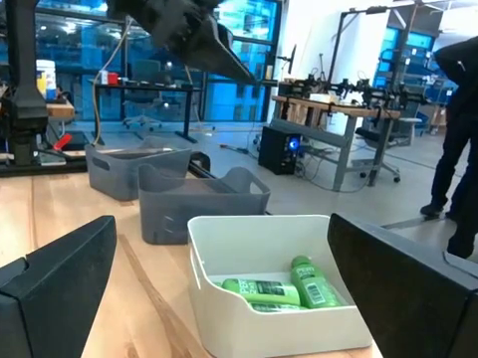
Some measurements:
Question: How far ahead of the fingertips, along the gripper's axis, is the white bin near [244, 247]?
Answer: 24.7 centimetres.

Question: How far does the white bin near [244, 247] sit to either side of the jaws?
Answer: 4.3 centimetres right.

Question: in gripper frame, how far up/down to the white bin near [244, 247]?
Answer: 16.1 centimetres down.

